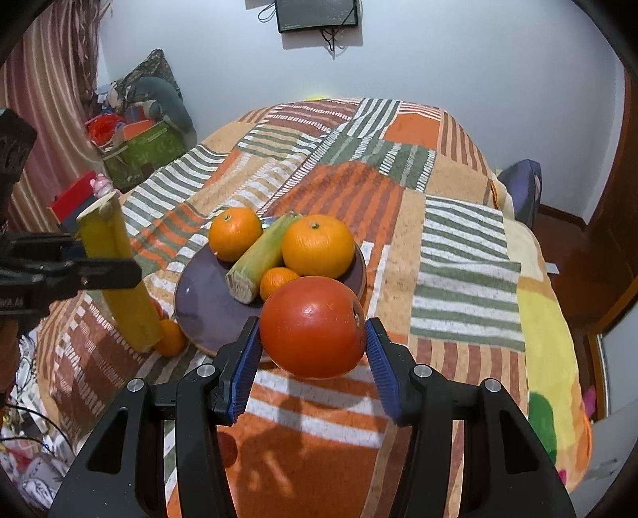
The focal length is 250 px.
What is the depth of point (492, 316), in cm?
19.2
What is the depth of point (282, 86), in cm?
108.4
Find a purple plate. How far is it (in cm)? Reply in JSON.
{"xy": [211, 317], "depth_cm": 21.5}
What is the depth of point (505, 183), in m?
0.965
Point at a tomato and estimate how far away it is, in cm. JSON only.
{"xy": [311, 322], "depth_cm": 9.3}
